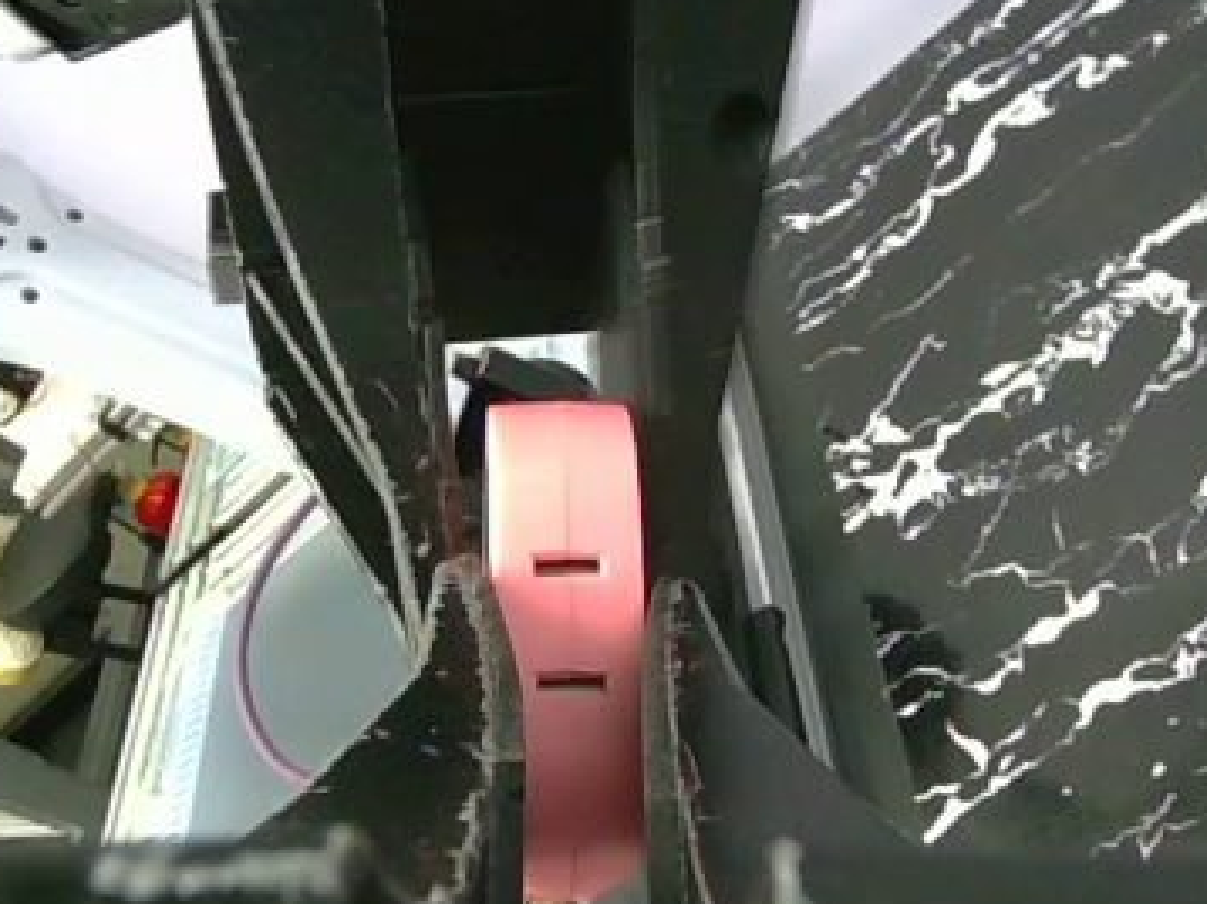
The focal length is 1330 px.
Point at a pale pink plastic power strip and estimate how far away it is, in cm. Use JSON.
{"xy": [564, 473], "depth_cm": 14.5}
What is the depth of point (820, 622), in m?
0.523
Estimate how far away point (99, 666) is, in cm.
274.9
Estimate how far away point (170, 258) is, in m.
0.484
